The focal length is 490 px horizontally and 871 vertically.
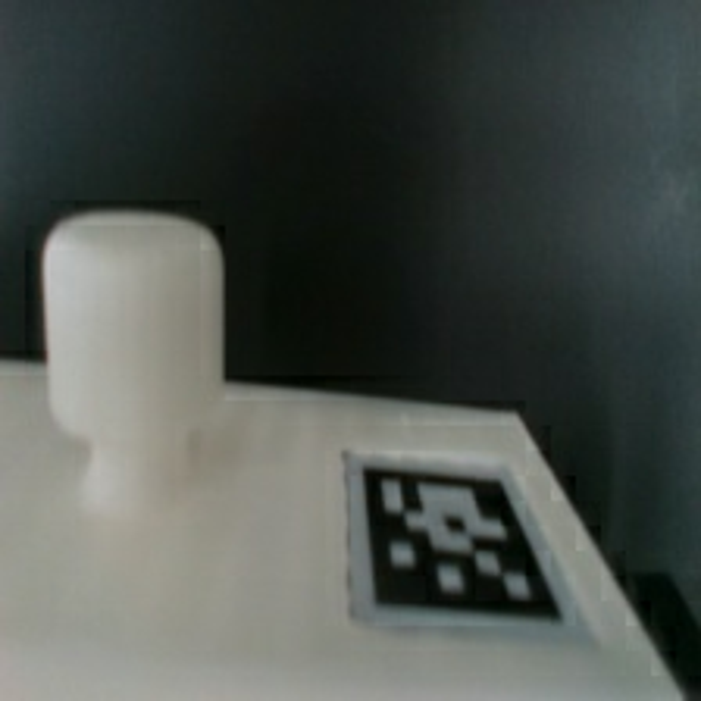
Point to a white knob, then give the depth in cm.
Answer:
(133, 339), 5.1 cm

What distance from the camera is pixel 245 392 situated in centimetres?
8.2

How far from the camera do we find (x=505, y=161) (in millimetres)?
80

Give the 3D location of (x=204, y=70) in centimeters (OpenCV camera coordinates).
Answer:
(-2.3, -2.4, 7.6)

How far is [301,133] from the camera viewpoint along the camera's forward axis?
7.8 cm

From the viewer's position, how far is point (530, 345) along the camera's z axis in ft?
0.279

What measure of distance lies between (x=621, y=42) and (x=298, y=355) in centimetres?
5.9

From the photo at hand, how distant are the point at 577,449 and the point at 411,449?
34 mm

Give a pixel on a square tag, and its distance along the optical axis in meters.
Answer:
(464, 539), 0.060 meters

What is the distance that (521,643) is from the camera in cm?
4.9

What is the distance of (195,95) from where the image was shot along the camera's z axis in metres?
0.077

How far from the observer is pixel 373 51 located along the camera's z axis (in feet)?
0.253

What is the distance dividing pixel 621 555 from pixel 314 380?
0.059 metres

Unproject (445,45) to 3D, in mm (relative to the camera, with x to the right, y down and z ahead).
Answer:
(14, -26, 77)

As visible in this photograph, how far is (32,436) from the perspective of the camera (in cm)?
6.6

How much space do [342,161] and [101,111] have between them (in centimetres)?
3.7
